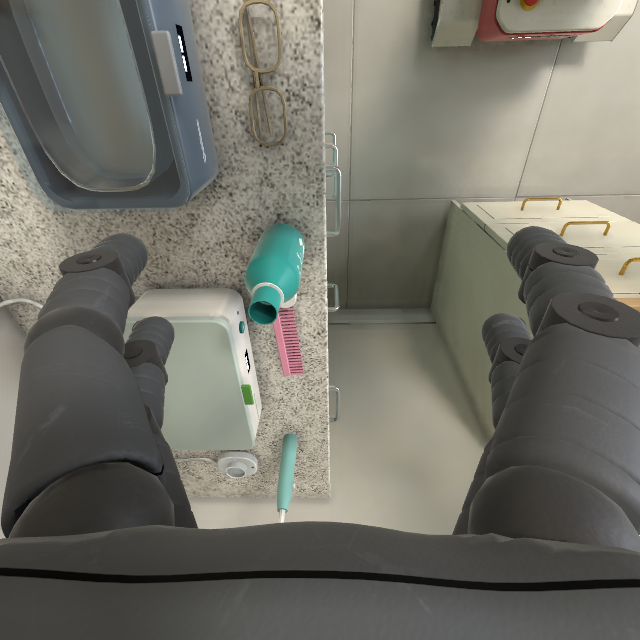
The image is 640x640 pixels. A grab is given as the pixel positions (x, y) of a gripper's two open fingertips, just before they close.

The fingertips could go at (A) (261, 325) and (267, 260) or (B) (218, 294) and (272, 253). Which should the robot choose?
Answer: A

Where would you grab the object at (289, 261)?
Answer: [[239, 285], [296, 299]]

